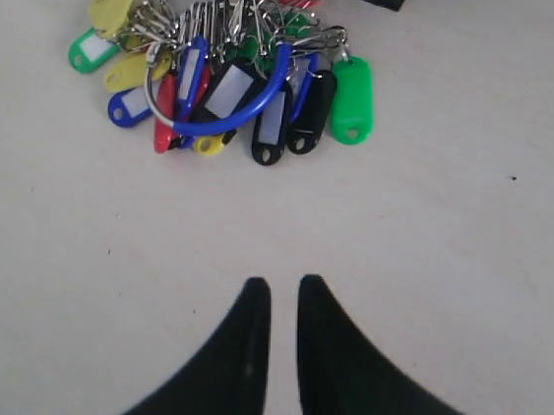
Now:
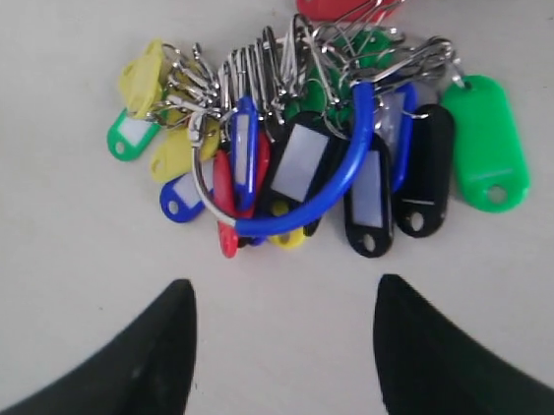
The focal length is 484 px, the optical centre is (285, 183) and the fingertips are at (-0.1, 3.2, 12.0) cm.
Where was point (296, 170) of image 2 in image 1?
[226, 97]
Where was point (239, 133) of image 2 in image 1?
[189, 62]
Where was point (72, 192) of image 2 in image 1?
[23, 91]
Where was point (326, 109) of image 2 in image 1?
[256, 58]
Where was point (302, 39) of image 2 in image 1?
[249, 7]
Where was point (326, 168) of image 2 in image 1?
[247, 99]
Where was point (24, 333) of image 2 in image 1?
out of view
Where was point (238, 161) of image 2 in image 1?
[183, 83]
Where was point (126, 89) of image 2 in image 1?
[96, 14]
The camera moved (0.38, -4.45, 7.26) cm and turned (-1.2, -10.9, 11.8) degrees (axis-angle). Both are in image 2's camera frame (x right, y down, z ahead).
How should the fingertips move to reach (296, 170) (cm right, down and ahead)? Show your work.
Same point in image 1: (226, 97)
Lens distortion: small
Corrected for the turn = (226, 97) rotated by (1.2, 10.9, -11.8) degrees = (300, 92)
Disparity in y = 92 - 170 = -78 px
Pixels from centre = 92 - 183 = -91 px
Depth = (focal length · move down - pixels from centre · move ahead) / disparity = (484 · (-4.45) - (-91) · 7.26) / (-78) = (-2153.8 - (-660.66)) / (-78) = -1493.14 / (-78) = 19.1 cm
Right of the camera = (x - centre x) · depth / focal length = (296 - 285) · 19.1 / 484 = 0.4 cm
Down from the camera = (y - centre y) · depth / focal length = (170 - 183) · 19.1 / 484 = -0.5 cm
From the fingertips = (right, down, depth) - fingertips = (0.4, -0.5, 19.1) - (-0.1, 3.2, 12.0) = (0.5, -3.7, 7.1) cm
Between the fingers? no
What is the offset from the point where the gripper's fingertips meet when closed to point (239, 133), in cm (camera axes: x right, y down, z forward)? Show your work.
Same point in image 1: (189, 62)
Lens distortion: small
Corrected for the turn = (189, 62) rotated by (1.2, 10.9, -11.8) degrees = (258, 67)
Disparity in y = 67 - 133 = -66 px
Pixels from centre = 67 - 183 = -116 px
Depth = (focal length · move down - pixels from centre · move ahead) / disparity = (484 · (-4.45) - (-116) · 7.26) / (-66) = (-2153.8 - (-842.16)) / (-66) = -1311.64 / (-66) = 19.9 cm
Right of the camera = (x - centre x) · depth / focal length = (239 - 285) · 19.9 / 484 = -1.9 cm
Down from the camera = (y - centre y) · depth / focal length = (133 - 183) · 19.9 / 484 = -2.1 cm
From the fingertips = (right, down, depth) - fingertips = (-1.9, -2.1, 19.9) - (-0.1, 3.2, 12.0) = (-1.8, -5.3, 7.9) cm
Between the fingers? no
